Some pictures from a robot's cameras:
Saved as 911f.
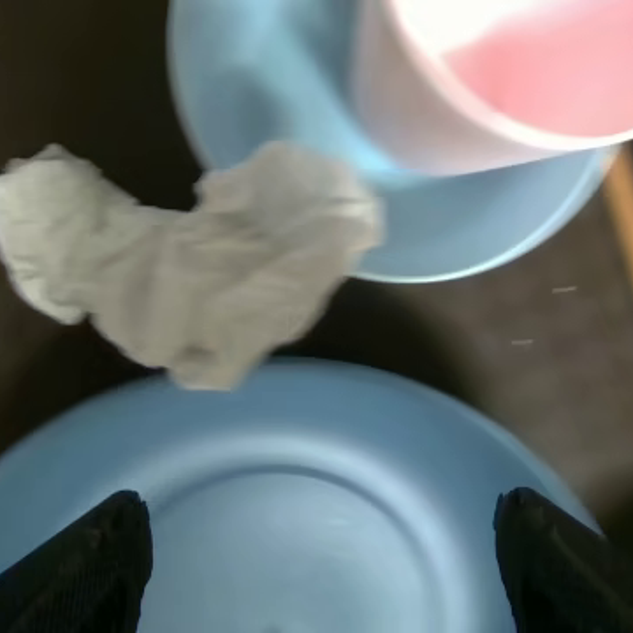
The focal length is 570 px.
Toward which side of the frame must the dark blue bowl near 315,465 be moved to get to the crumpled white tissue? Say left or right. Left
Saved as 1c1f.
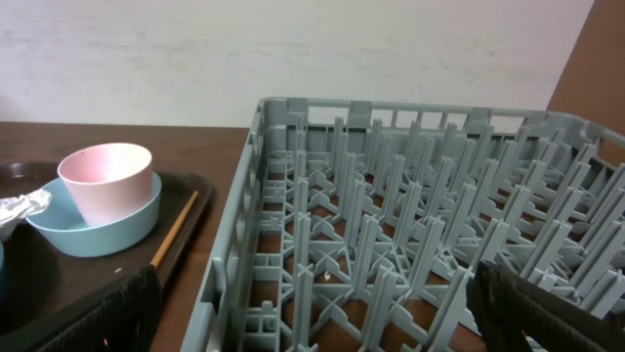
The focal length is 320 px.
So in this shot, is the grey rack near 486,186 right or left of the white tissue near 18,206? Right
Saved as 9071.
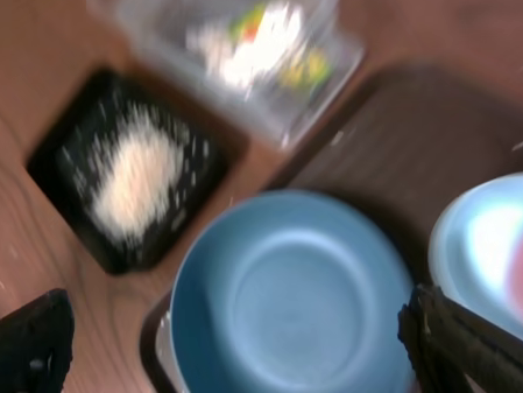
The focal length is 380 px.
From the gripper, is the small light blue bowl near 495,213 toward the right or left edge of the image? Right
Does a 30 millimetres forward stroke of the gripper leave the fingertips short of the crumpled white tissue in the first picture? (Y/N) Y
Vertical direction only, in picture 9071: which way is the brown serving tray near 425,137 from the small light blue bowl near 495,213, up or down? Up
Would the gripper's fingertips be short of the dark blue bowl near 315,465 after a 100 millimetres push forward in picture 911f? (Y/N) N
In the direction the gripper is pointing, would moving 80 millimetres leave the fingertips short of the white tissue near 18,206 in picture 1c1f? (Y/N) Y
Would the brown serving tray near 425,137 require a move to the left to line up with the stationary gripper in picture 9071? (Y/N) Y
